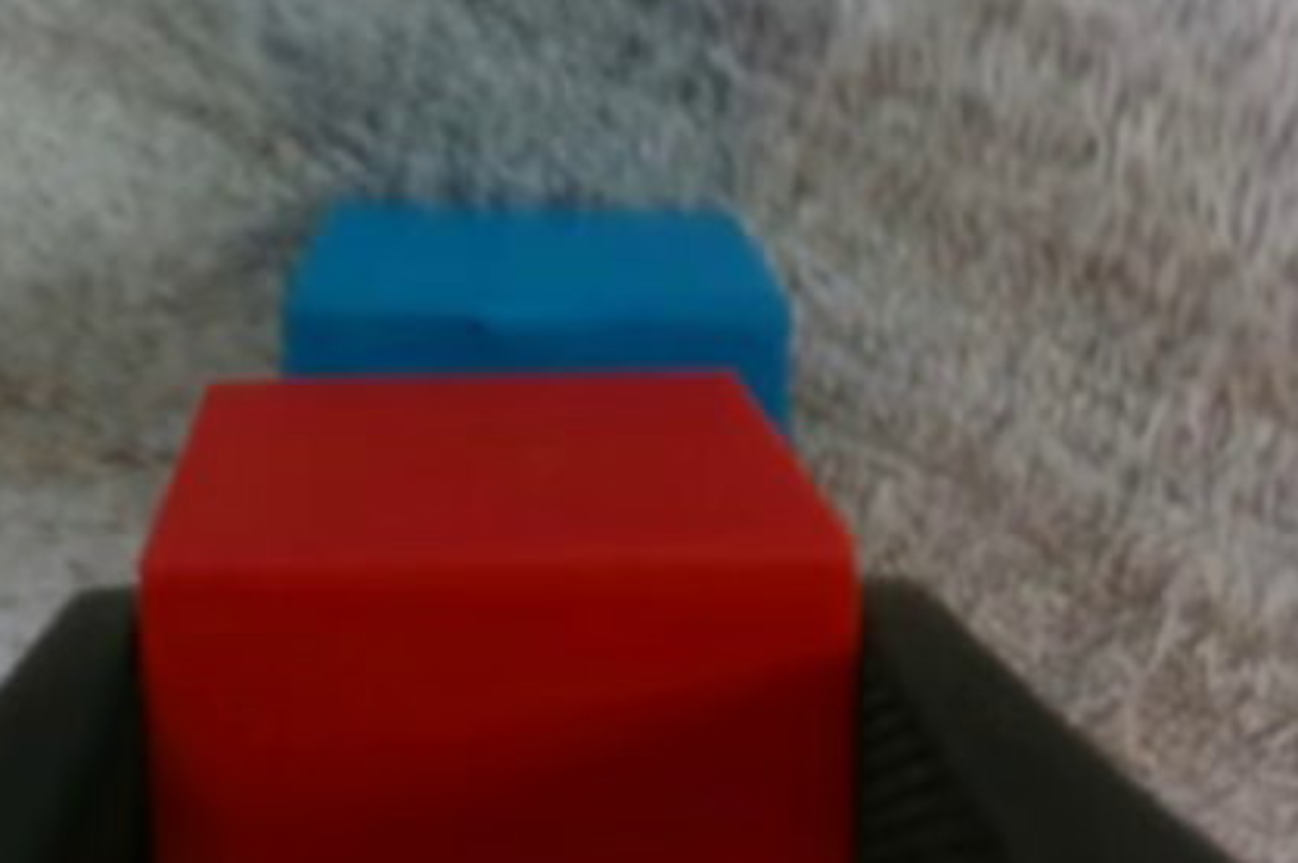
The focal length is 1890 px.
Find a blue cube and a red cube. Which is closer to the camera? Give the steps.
Blue cube: pixel (538, 296), depth ≈ 15.4 cm
Red cube: pixel (498, 693), depth ≈ 11.1 cm
Depths: 11.1 < 15.4
Closer: red cube
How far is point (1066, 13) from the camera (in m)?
0.178
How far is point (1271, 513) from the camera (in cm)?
18.7
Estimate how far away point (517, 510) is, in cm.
11.8
